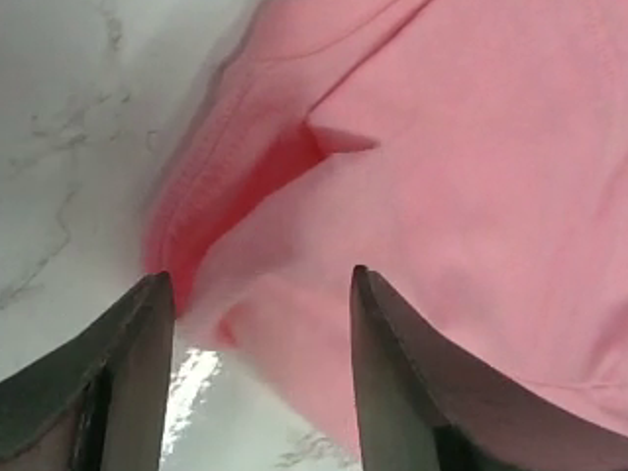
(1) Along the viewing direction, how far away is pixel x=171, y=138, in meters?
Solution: It's 0.176 meters away.
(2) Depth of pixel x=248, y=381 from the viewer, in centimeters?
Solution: Close to 20.5 centimeters.
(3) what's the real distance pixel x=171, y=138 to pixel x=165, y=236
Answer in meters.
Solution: Looks like 0.023 meters.
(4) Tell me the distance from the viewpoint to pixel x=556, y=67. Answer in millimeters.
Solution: Roughly 263 millimeters.
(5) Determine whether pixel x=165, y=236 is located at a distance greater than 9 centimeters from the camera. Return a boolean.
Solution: true
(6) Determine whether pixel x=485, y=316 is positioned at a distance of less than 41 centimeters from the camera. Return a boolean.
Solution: true
